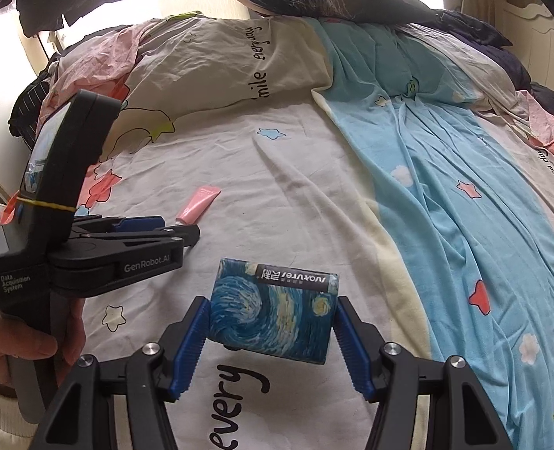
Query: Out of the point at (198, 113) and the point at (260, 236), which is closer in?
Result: point at (260, 236)
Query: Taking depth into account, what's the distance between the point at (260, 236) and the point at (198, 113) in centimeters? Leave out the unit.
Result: 27.4
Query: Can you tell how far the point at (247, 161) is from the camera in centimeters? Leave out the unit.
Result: 26.3
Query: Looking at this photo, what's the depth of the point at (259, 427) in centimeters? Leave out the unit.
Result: 10.9
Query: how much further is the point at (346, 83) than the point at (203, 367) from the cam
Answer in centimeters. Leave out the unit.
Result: 18.4
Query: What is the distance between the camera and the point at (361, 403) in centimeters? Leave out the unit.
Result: 10.9
